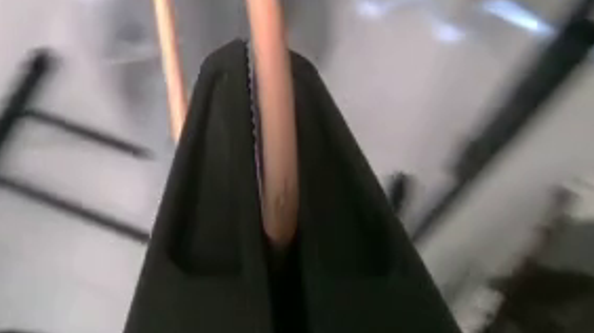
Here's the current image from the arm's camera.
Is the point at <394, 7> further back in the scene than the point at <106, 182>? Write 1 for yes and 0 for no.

1

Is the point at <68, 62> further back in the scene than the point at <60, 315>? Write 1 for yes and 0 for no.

1

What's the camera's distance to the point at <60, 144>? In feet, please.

Approximately 4.1ft.

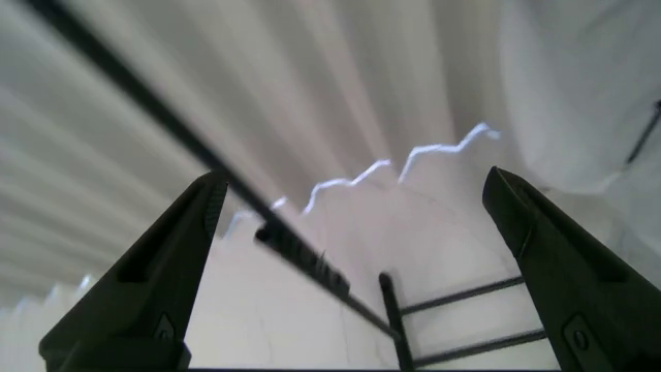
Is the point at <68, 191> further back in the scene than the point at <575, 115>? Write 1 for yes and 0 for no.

1

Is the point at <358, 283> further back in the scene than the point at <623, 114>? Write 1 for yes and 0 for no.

1

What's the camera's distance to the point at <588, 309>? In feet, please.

Approximately 0.3ft.

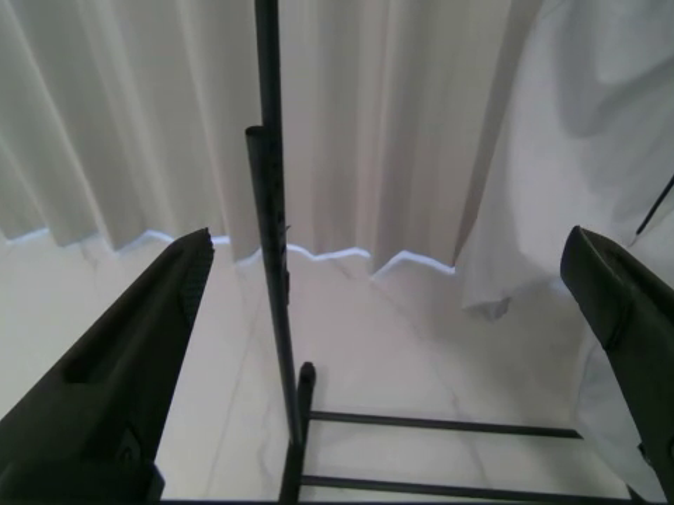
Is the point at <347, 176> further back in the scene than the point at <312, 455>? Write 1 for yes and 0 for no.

1

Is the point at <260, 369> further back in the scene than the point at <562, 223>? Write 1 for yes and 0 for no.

1

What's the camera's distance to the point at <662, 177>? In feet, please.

Approximately 1.5ft.

